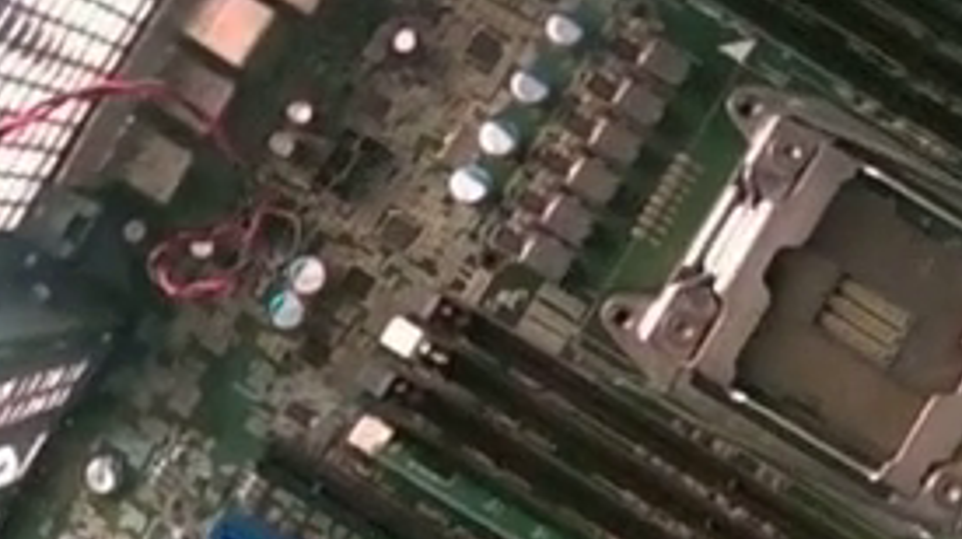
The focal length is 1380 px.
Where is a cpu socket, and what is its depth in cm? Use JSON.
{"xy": [862, 299], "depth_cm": 31.4}
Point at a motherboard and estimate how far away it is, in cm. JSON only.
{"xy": [715, 288], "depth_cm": 30.8}
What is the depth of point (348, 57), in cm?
31.9
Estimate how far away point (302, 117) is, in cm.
30.5
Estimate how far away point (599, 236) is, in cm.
31.7
